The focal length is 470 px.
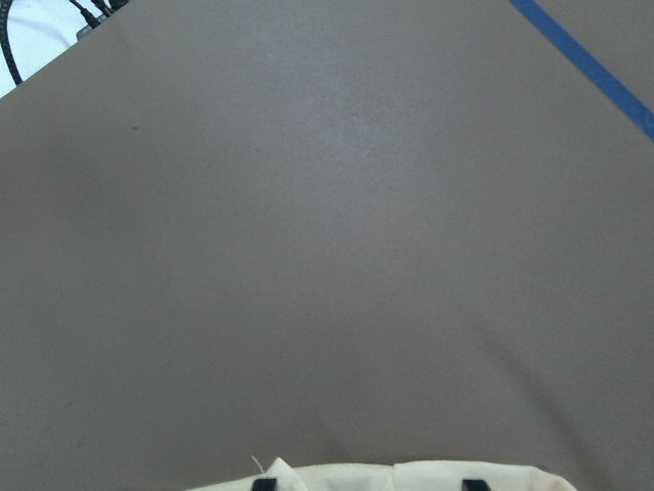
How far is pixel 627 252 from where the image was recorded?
0.22 metres

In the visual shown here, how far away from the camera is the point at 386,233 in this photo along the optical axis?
241 mm

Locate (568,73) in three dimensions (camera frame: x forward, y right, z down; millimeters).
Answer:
(244, 124, -88)

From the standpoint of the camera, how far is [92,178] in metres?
0.28

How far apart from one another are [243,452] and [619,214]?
21.2 cm

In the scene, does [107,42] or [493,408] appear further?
[107,42]

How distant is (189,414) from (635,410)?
0.20 metres

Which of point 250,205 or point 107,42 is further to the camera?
point 107,42

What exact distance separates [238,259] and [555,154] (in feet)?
0.56

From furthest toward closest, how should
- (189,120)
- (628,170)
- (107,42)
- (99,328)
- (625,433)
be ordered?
1. (107,42)
2. (189,120)
3. (99,328)
4. (628,170)
5. (625,433)

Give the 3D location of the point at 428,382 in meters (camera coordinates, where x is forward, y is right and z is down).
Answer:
(0.221, 0.047, 0.064)

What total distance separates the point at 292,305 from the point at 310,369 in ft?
0.11

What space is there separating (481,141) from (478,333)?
98 mm

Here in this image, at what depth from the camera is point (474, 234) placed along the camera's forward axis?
23.4 centimetres

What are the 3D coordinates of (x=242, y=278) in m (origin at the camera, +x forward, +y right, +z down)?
(0.249, -0.045, 0.018)

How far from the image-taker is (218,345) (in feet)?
0.80

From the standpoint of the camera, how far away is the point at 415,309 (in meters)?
0.23

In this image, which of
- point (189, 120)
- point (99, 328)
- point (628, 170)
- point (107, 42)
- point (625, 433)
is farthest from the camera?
point (107, 42)

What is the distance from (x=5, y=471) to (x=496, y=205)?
28.9 centimetres

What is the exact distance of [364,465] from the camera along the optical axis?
0.686 feet

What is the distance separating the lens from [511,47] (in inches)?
9.95

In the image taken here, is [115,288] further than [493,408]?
Yes

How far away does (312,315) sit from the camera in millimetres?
238
